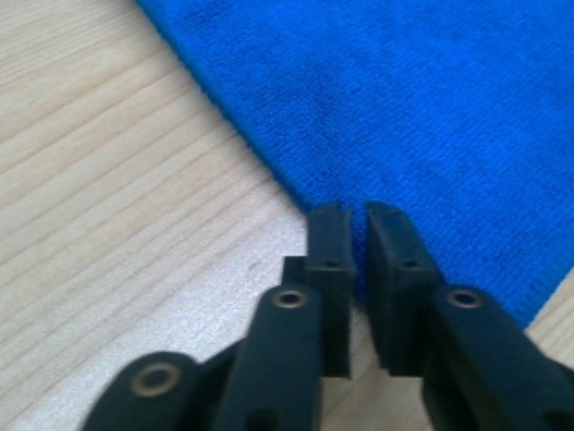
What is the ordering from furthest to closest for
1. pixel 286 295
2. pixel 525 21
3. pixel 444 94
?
pixel 525 21 → pixel 444 94 → pixel 286 295

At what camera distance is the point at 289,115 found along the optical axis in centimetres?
11.7

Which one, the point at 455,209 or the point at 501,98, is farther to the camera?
the point at 501,98

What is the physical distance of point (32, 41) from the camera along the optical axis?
0.480ft

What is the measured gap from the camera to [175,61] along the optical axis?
0.139 m

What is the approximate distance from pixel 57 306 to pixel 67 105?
6.6cm

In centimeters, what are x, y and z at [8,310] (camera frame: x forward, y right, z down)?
(11.0, -7.3, 2.5)

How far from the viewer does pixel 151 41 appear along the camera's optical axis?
0.480 ft

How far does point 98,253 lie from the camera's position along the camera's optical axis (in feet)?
0.380

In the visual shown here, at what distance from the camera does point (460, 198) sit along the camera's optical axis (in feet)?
0.339

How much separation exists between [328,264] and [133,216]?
0.070m

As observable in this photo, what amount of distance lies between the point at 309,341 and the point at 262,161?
6.7 centimetres

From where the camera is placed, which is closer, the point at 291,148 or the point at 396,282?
the point at 396,282

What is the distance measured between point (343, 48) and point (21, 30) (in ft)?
0.379

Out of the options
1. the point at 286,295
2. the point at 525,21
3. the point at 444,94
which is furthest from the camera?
the point at 525,21

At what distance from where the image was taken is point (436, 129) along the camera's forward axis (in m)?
0.116

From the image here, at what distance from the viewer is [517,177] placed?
4.23 inches

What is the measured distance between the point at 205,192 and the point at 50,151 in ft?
0.166

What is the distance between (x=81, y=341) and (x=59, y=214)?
0.125ft

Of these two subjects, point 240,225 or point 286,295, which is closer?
point 286,295

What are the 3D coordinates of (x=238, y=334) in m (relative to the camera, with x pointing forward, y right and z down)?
(0.107, -0.013, 0.031)

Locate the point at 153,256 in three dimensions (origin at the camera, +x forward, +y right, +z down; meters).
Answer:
(0.115, -0.037, 0.012)

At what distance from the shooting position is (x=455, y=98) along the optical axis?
4.86 inches
